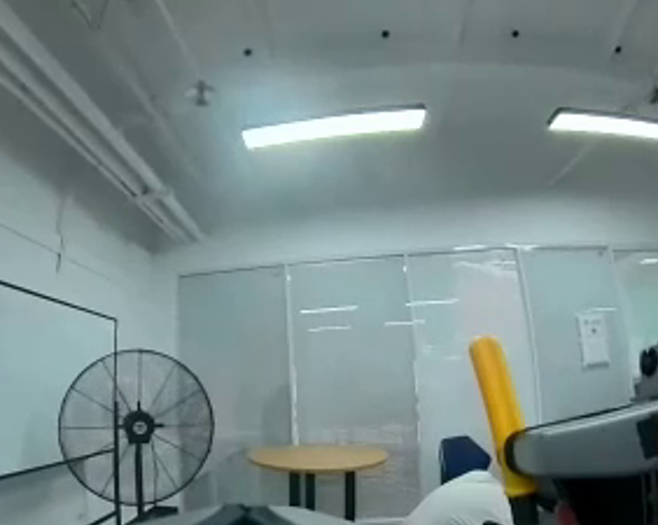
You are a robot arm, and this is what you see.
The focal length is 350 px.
[request] Depth to the yellow handle at pixel (493,397), please.
[a] 0.35 metres
[b] 0.11 metres
[c] 0.20 metres
[d] 0.61 metres
[reply] c
[request] how far away is pixel (1,313) from the camera in this shot
[a] 1.08 metres
[b] 1.80 metres
[reply] a
[request] I need to know if pixel (264,493) is closer than 5 metres to the camera.
[a] No
[b] Yes
[reply] b
